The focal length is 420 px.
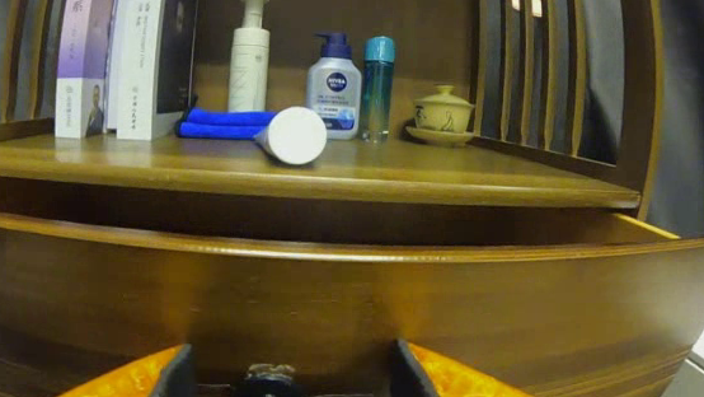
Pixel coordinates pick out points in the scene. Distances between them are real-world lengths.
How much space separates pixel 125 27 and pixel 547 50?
1.407 feet

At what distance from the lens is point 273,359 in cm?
14.1

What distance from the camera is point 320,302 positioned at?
0.450ft

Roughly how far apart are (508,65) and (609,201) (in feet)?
0.921

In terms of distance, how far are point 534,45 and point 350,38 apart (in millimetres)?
252

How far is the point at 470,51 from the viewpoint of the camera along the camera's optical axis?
56.9cm

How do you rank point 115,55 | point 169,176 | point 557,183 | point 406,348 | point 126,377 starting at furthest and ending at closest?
point 115,55 > point 557,183 > point 169,176 > point 406,348 > point 126,377

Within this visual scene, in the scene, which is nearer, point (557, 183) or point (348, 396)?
point (348, 396)

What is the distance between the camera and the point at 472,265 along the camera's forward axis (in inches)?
5.55

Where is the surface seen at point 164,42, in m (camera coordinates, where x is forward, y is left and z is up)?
(0.340, 0.174, 0.170)

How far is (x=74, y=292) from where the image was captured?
125 millimetres

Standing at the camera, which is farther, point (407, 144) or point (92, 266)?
point (407, 144)

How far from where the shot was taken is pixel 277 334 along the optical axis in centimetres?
13.8

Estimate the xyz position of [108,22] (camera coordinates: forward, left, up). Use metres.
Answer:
(0.323, 0.234, 0.200)

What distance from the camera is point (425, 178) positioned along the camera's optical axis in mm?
257

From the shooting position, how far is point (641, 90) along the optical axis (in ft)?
0.868

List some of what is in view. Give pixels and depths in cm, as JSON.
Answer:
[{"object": "small lidded cup", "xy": [442, 113], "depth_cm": 48.3}, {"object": "countertop", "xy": [367, 173], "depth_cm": 25.7}, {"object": "white cylinder", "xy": [294, 135], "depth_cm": 24.3}, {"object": "blue cloth", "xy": [224, 118], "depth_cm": 38.6}, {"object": "blue-capped bottle", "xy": [333, 84], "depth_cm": 44.4}, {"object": "white pump bottle", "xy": [250, 52], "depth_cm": 42.8}]

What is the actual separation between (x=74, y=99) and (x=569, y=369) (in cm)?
43.2
